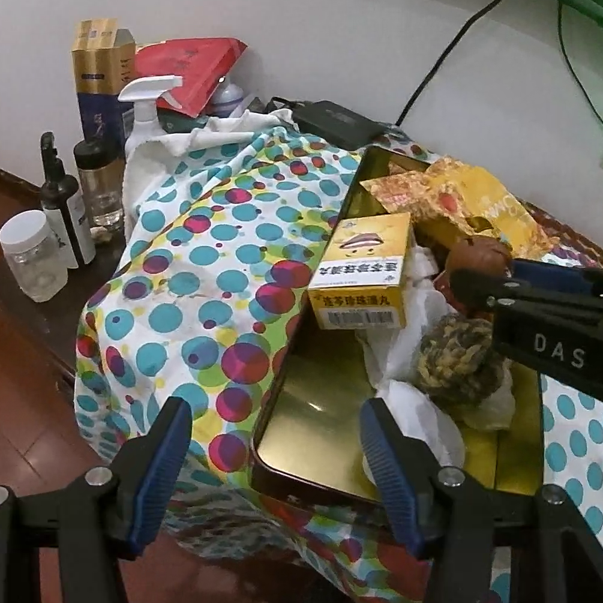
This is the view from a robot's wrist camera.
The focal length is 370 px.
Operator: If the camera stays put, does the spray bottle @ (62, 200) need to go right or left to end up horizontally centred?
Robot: right
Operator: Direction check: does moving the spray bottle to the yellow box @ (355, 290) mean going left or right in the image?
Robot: right
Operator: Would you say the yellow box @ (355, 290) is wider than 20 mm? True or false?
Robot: true
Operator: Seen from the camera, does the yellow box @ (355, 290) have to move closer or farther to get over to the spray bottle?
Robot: farther
